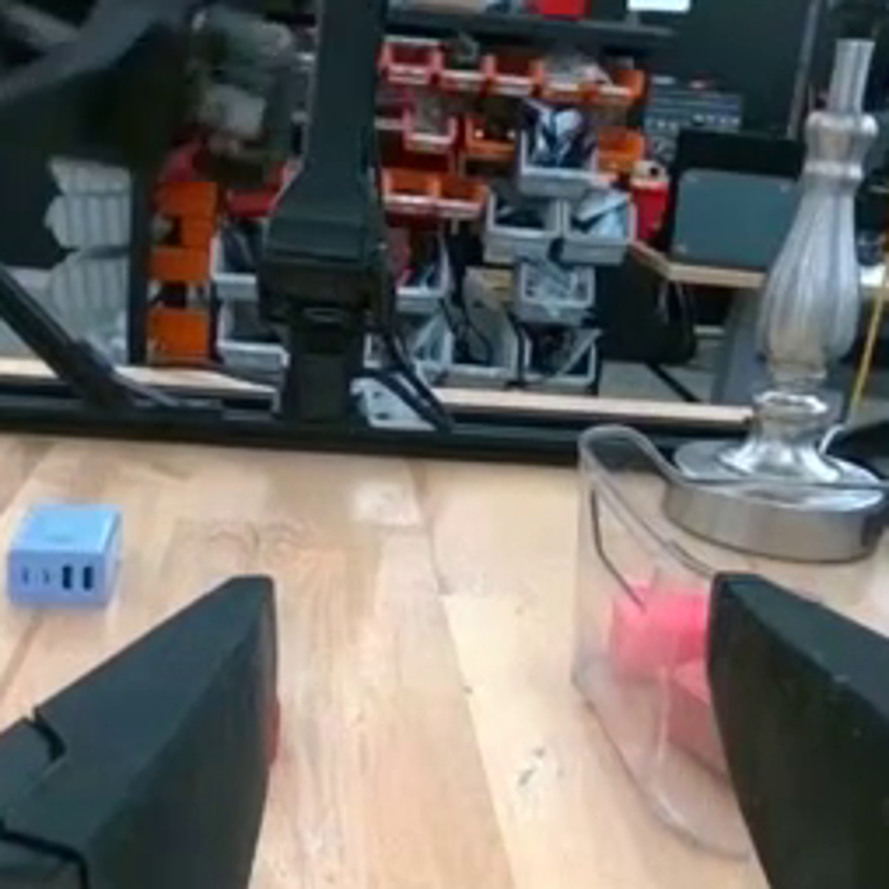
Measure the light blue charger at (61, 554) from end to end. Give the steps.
Actual size ≈ 5.0 cm
Edge pixels: (8, 554), (120, 554)
Size in the image = 120 − 8 = 112 px
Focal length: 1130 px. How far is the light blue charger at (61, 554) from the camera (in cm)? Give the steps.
Distance from the camera = focal length × actual size ÷ size in the image = 1130 × 5.0 ÷ 112 = 50.4 cm
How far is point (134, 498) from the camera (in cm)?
65.0
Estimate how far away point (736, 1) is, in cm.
427.7
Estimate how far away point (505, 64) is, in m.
2.270
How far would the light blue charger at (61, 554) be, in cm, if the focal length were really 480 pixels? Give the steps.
Distance from the camera = focal length × actual size ÷ size in the image = 480 × 5.0 ÷ 112 = 21.4 cm
